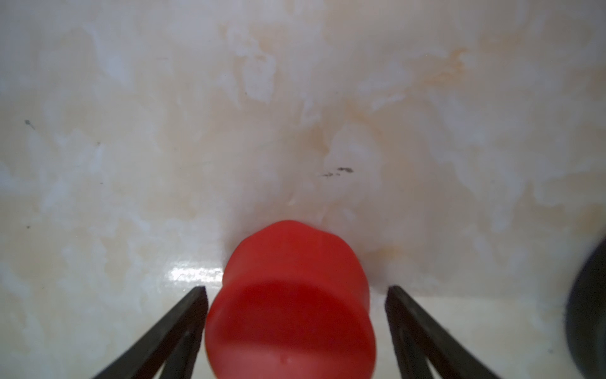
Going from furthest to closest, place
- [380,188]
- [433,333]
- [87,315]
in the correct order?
[87,315], [380,188], [433,333]

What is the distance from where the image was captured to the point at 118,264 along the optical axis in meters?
0.113

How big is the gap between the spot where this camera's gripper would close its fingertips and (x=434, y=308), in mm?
65

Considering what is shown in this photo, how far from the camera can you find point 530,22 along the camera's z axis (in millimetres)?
74

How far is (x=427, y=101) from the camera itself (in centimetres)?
8.2

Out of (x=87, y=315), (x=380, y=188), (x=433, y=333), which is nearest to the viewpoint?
(x=433, y=333)

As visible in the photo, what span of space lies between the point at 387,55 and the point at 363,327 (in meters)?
0.092

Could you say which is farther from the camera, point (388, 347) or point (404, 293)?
point (388, 347)

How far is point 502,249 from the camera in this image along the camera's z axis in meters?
0.091

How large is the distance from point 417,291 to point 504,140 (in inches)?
2.72

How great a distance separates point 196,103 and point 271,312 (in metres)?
0.083

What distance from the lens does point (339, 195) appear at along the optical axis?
9.3 cm

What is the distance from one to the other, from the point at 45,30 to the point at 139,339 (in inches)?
4.91

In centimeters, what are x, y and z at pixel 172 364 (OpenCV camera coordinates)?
(-4.7, 6.5, 8.1)

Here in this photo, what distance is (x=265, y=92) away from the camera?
0.286 feet

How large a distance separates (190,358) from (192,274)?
1.36 inches

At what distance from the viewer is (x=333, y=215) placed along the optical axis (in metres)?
0.095

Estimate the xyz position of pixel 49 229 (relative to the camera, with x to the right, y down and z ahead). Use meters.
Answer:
(-0.131, 0.024, 0.113)

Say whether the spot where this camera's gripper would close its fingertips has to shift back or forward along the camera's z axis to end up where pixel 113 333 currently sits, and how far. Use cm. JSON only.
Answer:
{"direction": "forward", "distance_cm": 2.8}

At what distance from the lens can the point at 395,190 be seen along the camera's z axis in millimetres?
90

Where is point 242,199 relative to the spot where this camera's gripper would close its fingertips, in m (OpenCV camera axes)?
(-0.026, -0.043, 0.003)

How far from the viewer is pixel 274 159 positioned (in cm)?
9.3

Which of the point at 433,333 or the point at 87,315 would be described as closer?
the point at 433,333

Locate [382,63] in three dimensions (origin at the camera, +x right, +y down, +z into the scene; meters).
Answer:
(0.033, -0.042, 0.081)

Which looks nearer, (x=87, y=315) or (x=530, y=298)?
(x=530, y=298)

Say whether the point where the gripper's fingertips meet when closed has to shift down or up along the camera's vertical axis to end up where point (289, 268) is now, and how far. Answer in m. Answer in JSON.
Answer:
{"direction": "up", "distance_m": 0.022}

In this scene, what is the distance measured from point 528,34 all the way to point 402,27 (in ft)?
0.143
